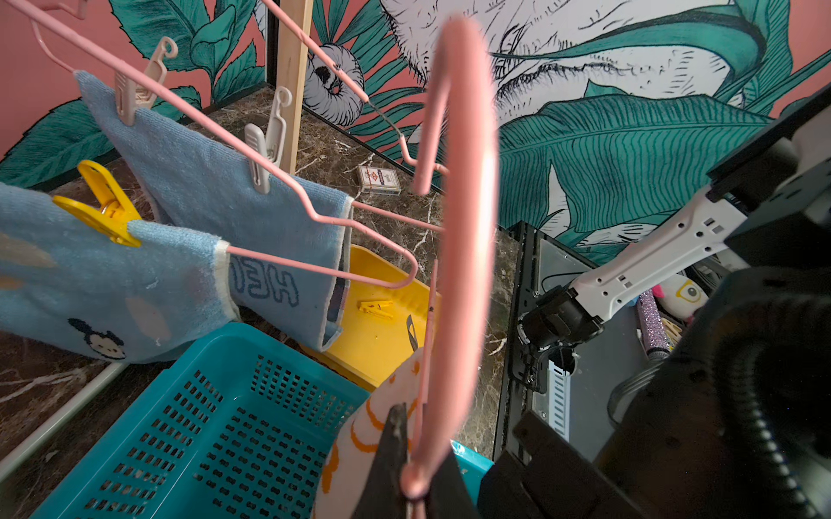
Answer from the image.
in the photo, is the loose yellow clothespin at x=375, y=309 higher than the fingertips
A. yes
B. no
A. yes
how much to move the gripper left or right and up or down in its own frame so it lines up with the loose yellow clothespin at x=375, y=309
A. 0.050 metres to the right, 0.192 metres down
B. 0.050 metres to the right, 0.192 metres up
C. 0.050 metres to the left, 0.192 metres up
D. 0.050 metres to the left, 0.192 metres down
D. 0.050 metres to the left, 0.192 metres down
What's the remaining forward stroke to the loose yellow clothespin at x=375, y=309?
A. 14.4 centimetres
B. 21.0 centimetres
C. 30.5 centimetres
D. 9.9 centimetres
C. 30.5 centimetres
